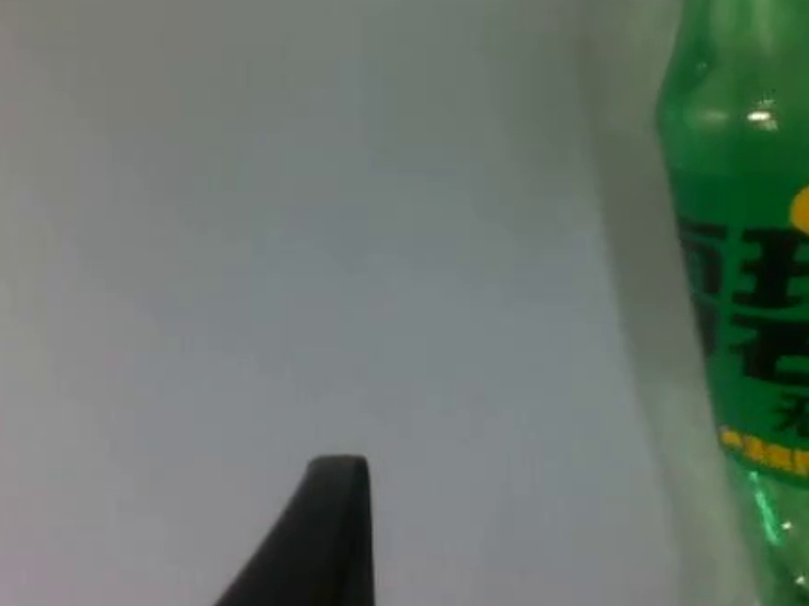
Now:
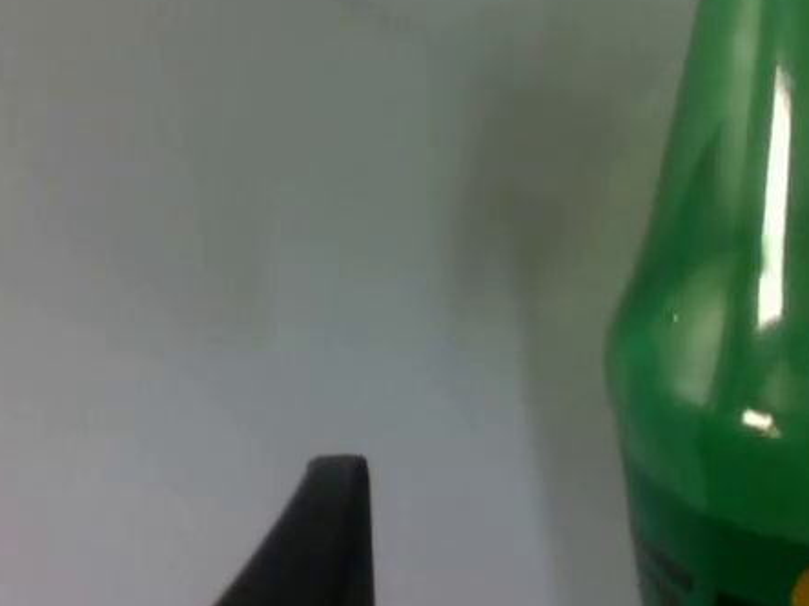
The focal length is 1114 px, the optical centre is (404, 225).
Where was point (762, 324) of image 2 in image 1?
[761, 53]
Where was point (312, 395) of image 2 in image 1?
[450, 172]
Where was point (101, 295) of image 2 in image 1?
[310, 100]
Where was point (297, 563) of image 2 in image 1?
on the gripper
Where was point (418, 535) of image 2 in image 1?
[524, 277]
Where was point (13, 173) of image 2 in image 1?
[254, 14]
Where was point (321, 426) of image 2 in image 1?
[457, 195]
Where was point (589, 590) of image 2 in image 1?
[644, 318]
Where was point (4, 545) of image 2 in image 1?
[243, 282]
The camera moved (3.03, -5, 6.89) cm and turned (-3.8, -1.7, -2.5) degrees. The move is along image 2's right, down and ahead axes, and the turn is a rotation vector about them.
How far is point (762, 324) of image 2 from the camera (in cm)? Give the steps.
Match in image 1: (761, 53)
Lens distortion: small
Without the rotation = (761, 53) rotated by (3.8, 1.7, 2.5) degrees = (811, -9)
Parallax in y = -9 - 324 = -333 px
Pixels from centre = -9 - 225 = -234 px
Depth = (focal length × move down - pixels from centre × move ahead) / parallax = (1114 × (-5) - (-234) × 6.89) / (-333) = (-5570 - (-1612.26)) / (-333) = -3957.74 / (-333) = 11.9 cm
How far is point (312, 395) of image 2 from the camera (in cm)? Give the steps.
Match in image 1: (450, 172)
Lens distortion: small
Without the rotation = (450, 172) rotated by (3.8, 1.7, 2.5) degrees = (487, 100)
Parallax in y = 100 - 395 = -295 px
Pixels from centre = 100 - 225 = -125 px
Depth = (focal length × move down - pixels from centre × move ahead) / parallax = (1114 × (-5) - (-125) × 6.89) / (-295) = (-5570 - (-861.25)) / (-295) = -4708.75 / (-295) = 16.0 cm
